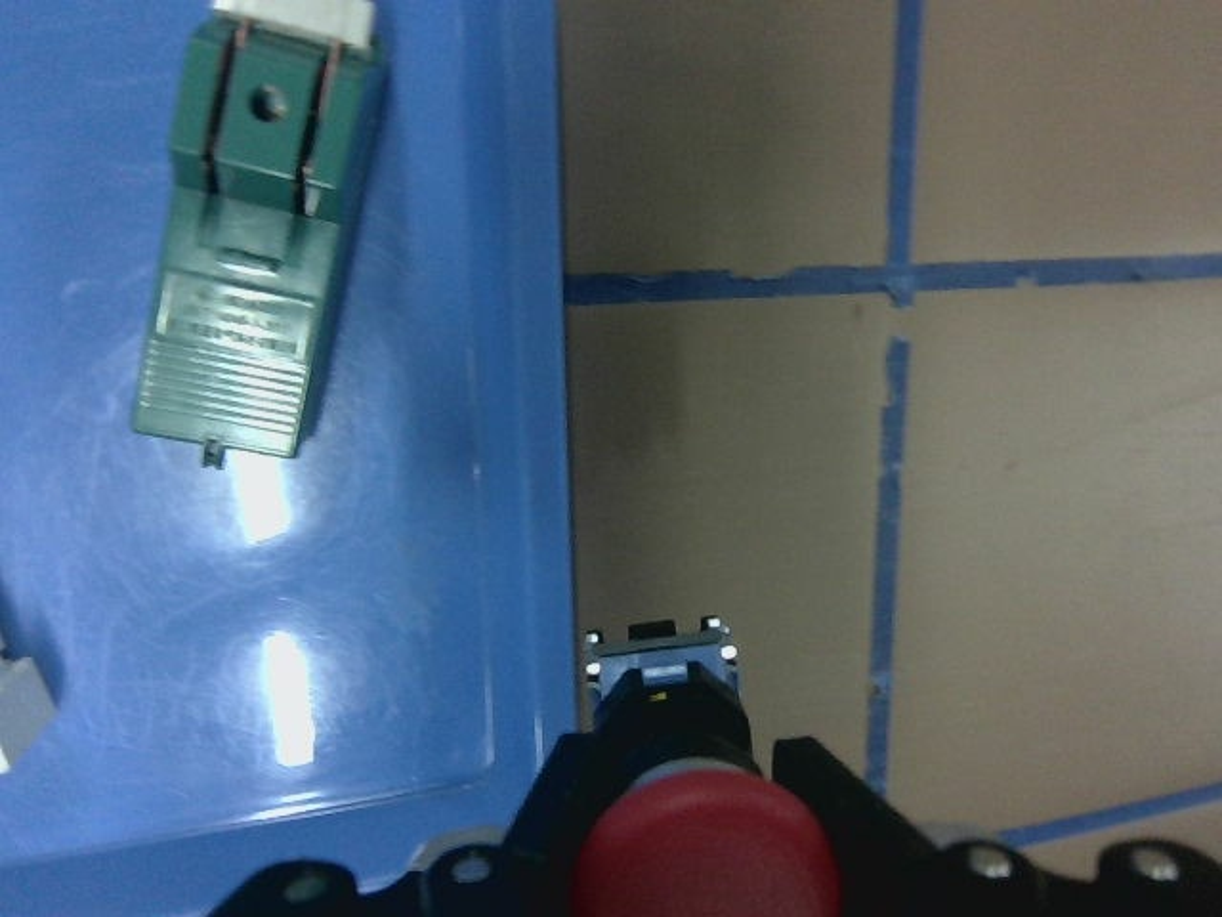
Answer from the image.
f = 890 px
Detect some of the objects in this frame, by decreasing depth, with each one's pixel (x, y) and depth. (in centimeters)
- blue plastic tray: [354, 650]; 29.0 cm
- white plastic part: [27, 705]; 25.9 cm
- green plastic connector: [273, 130]; 21.6 cm

